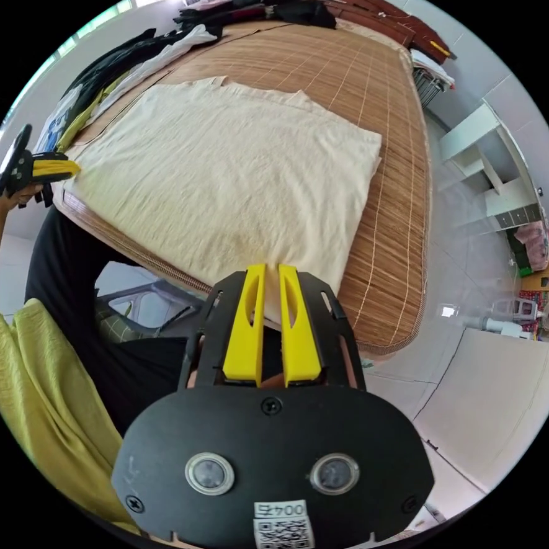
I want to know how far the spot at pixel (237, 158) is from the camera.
~8.8 inches

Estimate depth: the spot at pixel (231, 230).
~7.4 inches

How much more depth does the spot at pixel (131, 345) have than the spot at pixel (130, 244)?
~1.4 inches

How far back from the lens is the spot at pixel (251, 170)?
~8.6 inches

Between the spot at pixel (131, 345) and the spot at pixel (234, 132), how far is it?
~16.0 inches

